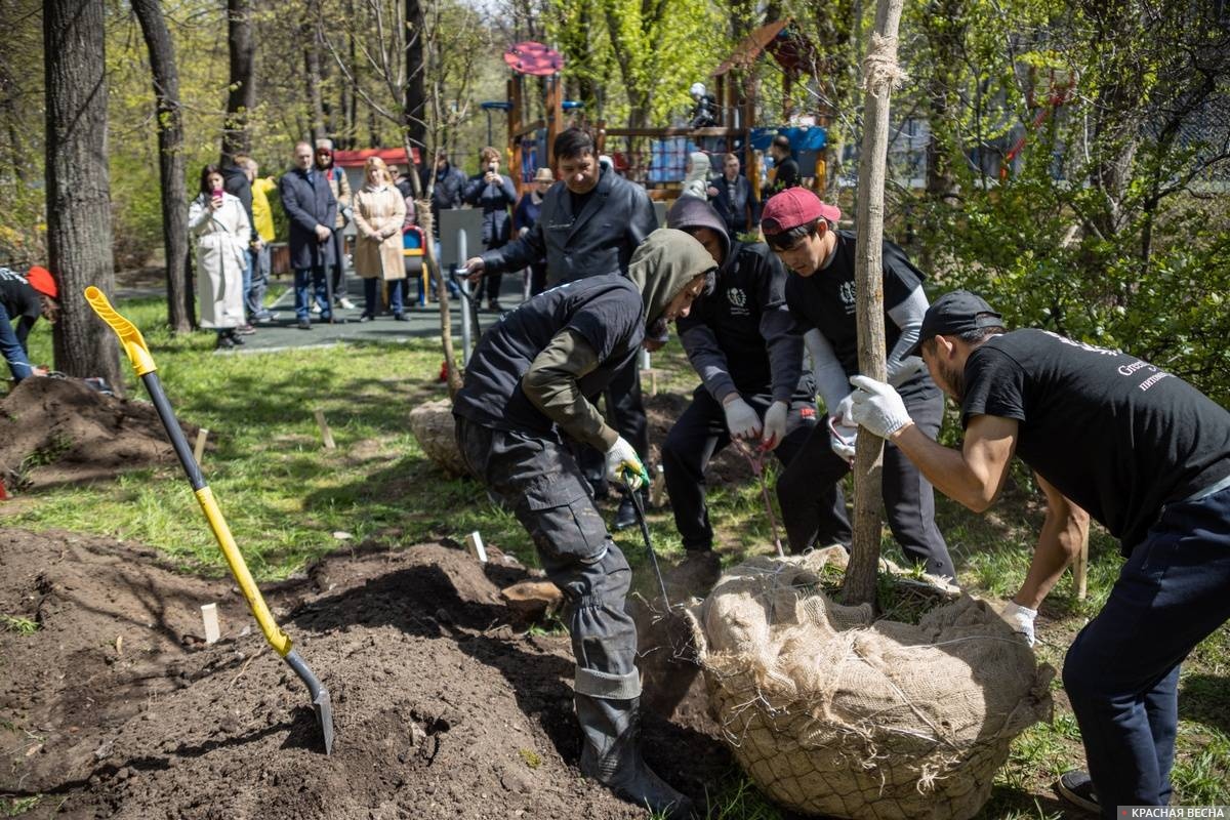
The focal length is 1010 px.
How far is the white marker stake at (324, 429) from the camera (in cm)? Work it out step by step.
Edges: (317, 409), (331, 450)
Actual size ≈ 30.3 cm
Size in pixels = √((331 − 317)² + (450 − 409)²) = 43 px
Distance from the camera = focal length × actual size ÷ size in pixels = 1010 × 30.3 ÷ 43 = 711.7 cm
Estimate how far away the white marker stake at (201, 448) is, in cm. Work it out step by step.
Edges: (204, 427), (196, 461)
Actual size ≈ 22.0 cm
Size in pixels = √((204 − 196)² + (461 − 427)²) = 35 px
Distance from the camera = focal length × actual size ÷ size in pixels = 1010 × 22.0 ÷ 35 = 634.9 cm
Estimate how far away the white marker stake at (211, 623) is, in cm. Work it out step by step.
Edges: (208, 603), (213, 644)
Actual size ≈ 16.8 cm
Size in pixels = √((213 − 208)² + (644 − 603)²) = 41 px
Distance from the camera = focal length × actual size ÷ size in pixels = 1010 × 16.8 ÷ 41 = 413.9 cm
